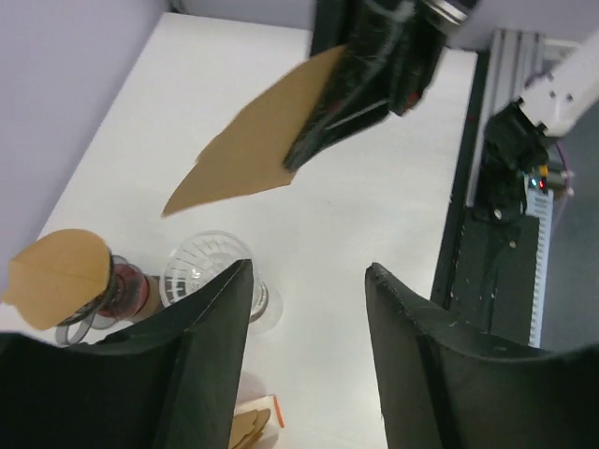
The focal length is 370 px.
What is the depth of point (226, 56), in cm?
78.9
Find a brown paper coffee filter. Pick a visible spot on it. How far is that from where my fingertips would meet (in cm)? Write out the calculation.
Where the fingertips would meet: at (306, 272), depth: about 14.9 cm
Brown paper coffee filter: at (57, 275), depth: about 39.2 cm
Ahead = object depth - fingertip depth = 39.2 - 14.9 = 24.3 cm
Right of the fingertips: about -26.8 cm
Down from the fingertips: about 3.6 cm
Straight-line distance = sqrt(ahead^2 + right^2 + down^2) = sqrt(24.3^2 + (-26.8)^2 + 3.6^2) = 36.4 cm
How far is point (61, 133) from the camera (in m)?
0.69
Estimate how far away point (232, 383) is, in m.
0.12
